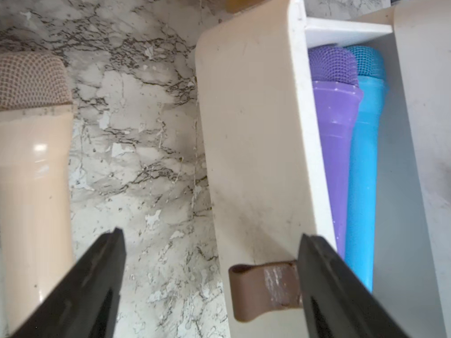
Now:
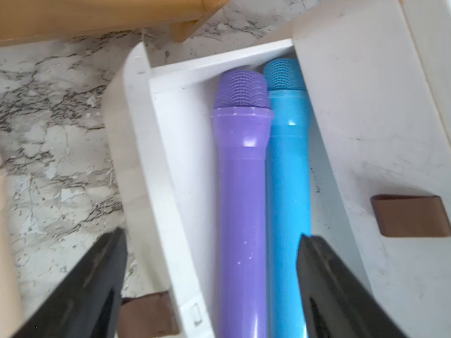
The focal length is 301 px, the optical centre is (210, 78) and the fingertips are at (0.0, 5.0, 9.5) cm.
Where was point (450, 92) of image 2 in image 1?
out of view
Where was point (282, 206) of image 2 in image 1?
[354, 192]
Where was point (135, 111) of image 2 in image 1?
[296, 58]
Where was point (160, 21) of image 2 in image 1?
out of view
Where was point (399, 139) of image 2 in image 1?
out of view
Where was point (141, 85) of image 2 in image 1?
[300, 33]
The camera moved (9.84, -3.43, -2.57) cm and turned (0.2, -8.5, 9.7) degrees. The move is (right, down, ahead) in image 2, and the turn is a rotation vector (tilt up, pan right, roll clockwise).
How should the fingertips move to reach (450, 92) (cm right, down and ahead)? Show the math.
Match in image 1: out of view, so can't triangulate
Estimated depth ≈ 15.4 cm
Right of the camera = (x - centre x) · depth / focal length = (450 - 210) · 15.4 / 301 = 12.3 cm
Down from the camera = (y - centre y) · depth / focal length = (92 - 78) · 15.4 / 301 = 0.7 cm
From the fingertips = (right, down, depth) - fingertips = (12.3, 0.7, 15.4) - (0.0, 5.0, 9.5) = (12.3, -4.3, 5.9) cm
Is that point where the fingertips would close? no
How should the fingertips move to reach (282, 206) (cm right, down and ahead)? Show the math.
Match in image 1: (354, 192)
Lens distortion: small
Corrected for the turn = (354, 192) rotated by (-0.2, 8.5, -9.7) degrees = (433, 172)
Disparity in x = 433 - 282 = 151 px
Pixels from centre = 433 - 210 = 223 px
Depth = (focal length · move right - pixels from centre · move ahead) / disparity = (301 · 9.84 - 223 · (-2.57)) / 151 = (2961.84 - (-573.11)) / 151 = 3534.95 / 151 = 23.4 cm
Right of the camera ≈ 5.6 cm
Down from the camera ≈ 9.4 cm
From the fingertips = (right, down, depth) - fingertips = (5.6, 9.4, 23.4) - (0.0, 5.0, 9.5) = (5.6, 4.4, 13.9) cm
Is that point where the fingertips would close? no
